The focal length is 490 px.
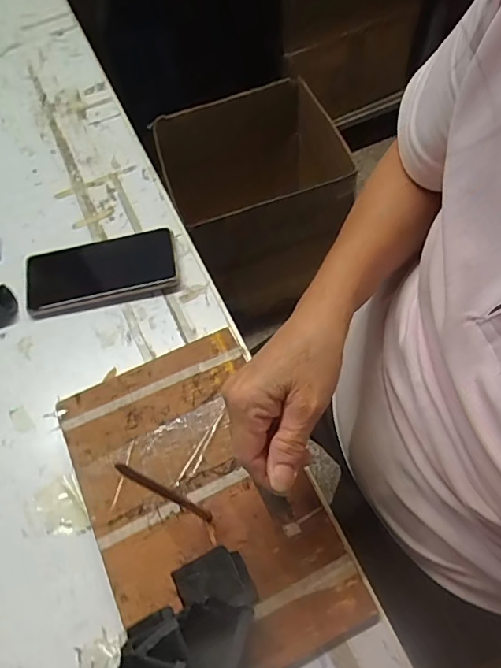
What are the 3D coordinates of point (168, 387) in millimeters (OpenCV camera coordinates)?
(-76, 50, 457)

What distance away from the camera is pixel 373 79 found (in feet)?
4.379

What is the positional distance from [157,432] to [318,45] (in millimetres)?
1085

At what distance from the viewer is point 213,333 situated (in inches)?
18.79

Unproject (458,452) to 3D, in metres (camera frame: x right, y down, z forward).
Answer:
(0.135, 0.077, 0.319)

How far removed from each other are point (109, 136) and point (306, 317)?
447mm

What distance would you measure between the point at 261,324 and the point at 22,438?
902 millimetres

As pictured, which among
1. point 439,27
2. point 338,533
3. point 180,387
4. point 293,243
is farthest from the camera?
point 439,27

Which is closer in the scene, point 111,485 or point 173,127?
point 111,485

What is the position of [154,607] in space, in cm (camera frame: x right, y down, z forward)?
(-7.4, 20.9, 37.4)

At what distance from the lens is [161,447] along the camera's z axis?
431mm

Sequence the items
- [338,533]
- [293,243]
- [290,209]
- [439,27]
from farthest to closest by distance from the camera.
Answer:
[439,27], [293,243], [290,209], [338,533]

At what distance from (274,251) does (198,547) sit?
811 mm

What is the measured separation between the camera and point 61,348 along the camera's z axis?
49.8 centimetres

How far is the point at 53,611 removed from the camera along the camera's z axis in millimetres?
390

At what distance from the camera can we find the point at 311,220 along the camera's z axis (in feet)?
3.484

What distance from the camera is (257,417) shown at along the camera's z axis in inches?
11.35

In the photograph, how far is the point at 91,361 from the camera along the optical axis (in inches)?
19.29

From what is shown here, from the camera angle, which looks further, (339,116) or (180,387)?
(339,116)

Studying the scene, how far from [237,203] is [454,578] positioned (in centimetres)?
106.3

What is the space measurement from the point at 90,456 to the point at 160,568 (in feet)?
0.369

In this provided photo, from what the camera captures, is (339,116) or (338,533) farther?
(339,116)

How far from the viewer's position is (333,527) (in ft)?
1.290
